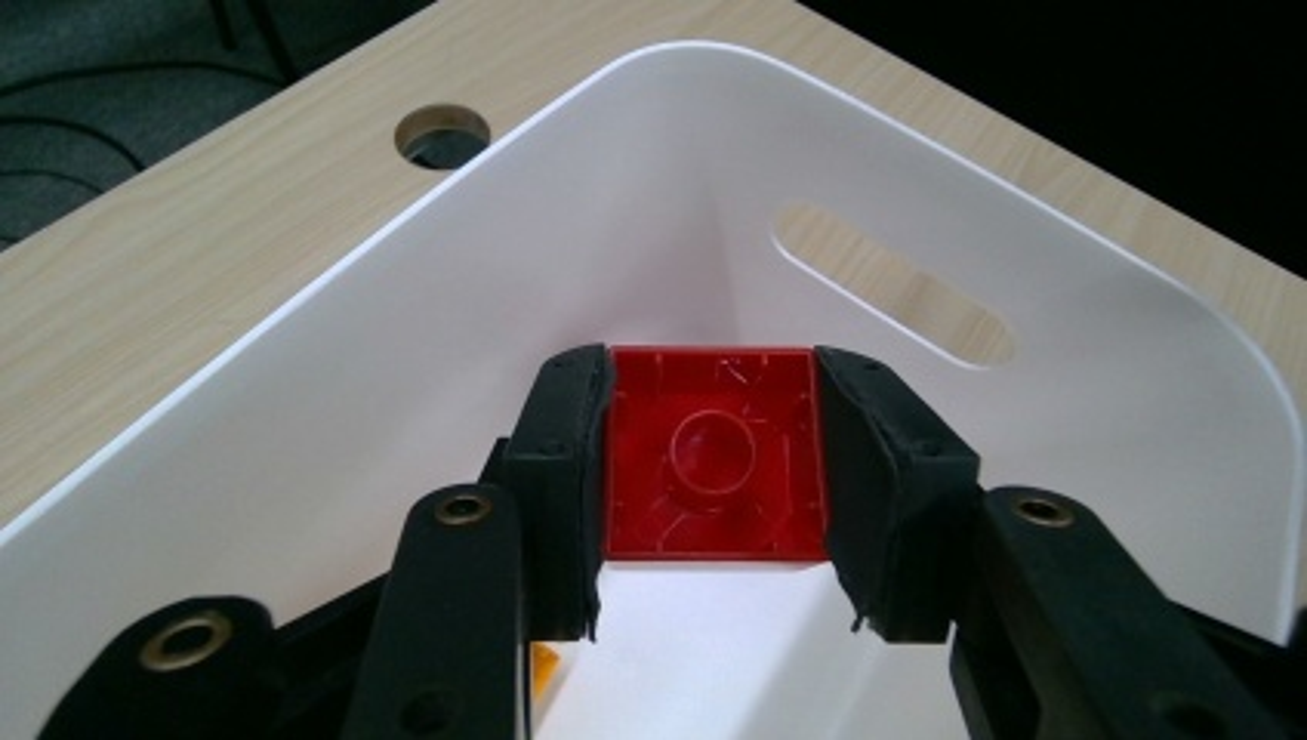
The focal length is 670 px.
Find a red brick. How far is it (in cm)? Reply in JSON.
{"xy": [710, 470], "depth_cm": 9.8}
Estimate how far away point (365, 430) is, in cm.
17.3
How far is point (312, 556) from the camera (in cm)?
18.2
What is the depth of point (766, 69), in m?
0.180
